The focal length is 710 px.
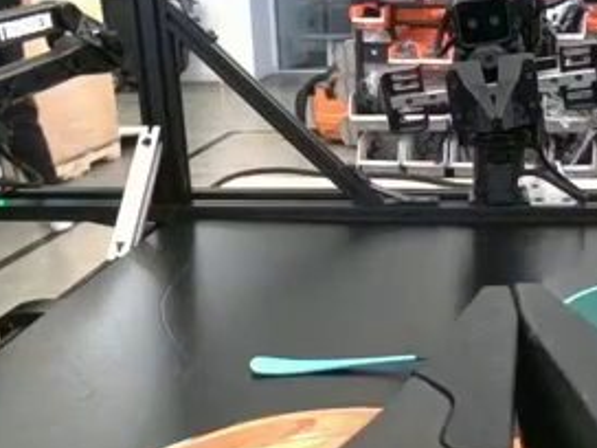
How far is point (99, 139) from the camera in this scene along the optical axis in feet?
14.273

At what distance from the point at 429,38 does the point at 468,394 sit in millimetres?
2366

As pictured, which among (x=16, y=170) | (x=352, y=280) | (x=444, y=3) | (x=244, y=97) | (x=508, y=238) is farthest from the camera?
(x=444, y=3)

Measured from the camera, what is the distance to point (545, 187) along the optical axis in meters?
0.762

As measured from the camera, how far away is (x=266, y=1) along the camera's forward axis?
5.033 m

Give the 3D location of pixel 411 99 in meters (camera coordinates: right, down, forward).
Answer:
(0.097, -0.106, 0.595)

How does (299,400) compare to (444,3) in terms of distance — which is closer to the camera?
(299,400)

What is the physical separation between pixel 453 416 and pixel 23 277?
3002 mm

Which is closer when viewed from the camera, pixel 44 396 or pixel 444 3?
pixel 44 396

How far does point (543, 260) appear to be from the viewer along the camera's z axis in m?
0.630

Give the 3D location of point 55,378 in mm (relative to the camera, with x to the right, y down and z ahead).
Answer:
(-153, 100, 505)

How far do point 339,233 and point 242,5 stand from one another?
4.552m

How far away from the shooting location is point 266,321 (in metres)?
0.558

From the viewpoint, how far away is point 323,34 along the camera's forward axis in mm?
5005

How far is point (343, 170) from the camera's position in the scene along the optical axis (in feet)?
2.505

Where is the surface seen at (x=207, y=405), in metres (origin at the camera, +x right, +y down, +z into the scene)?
(-0.053, 0.110, 0.458)

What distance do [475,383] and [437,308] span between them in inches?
19.59

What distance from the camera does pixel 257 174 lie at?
914mm

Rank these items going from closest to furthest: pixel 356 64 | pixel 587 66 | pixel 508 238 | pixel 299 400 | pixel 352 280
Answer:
pixel 299 400 < pixel 587 66 < pixel 352 280 < pixel 508 238 < pixel 356 64

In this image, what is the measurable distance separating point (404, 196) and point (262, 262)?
19.1cm

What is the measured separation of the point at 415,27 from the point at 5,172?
1.681m

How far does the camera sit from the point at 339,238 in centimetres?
72.0

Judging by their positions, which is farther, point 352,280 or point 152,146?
point 152,146
